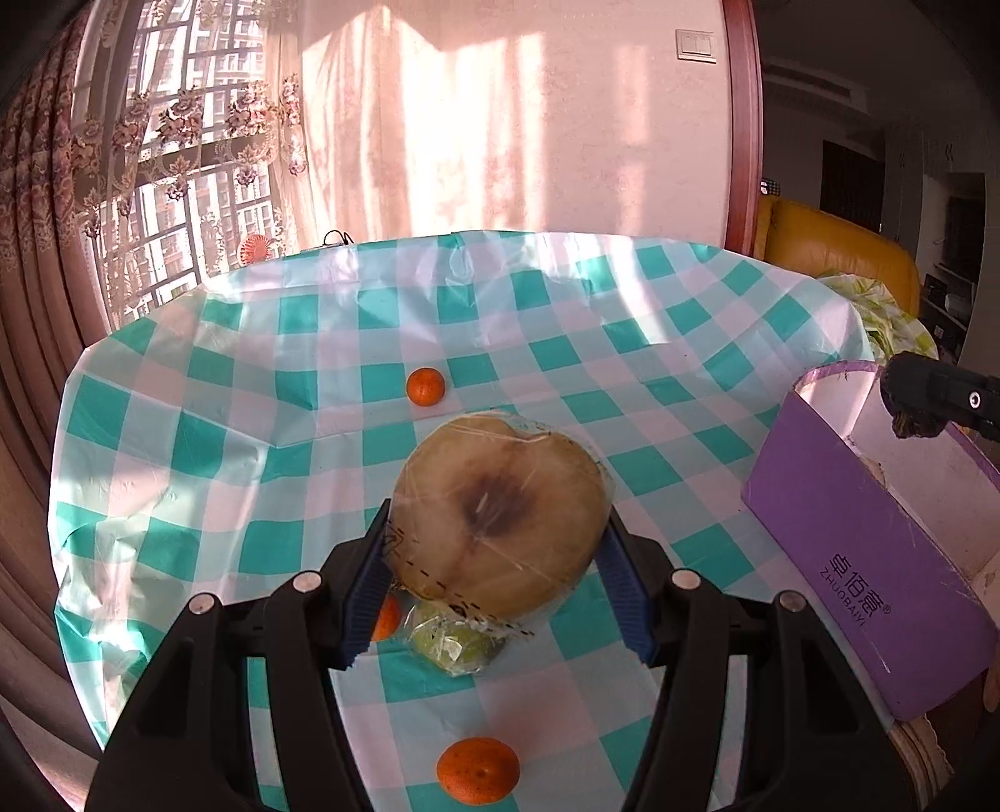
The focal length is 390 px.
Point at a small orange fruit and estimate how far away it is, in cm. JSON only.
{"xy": [425, 385], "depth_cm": 41.5}
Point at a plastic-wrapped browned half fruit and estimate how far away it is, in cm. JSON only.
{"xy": [498, 517], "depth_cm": 9.7}
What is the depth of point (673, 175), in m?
0.66
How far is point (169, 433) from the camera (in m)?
0.25
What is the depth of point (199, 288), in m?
0.39
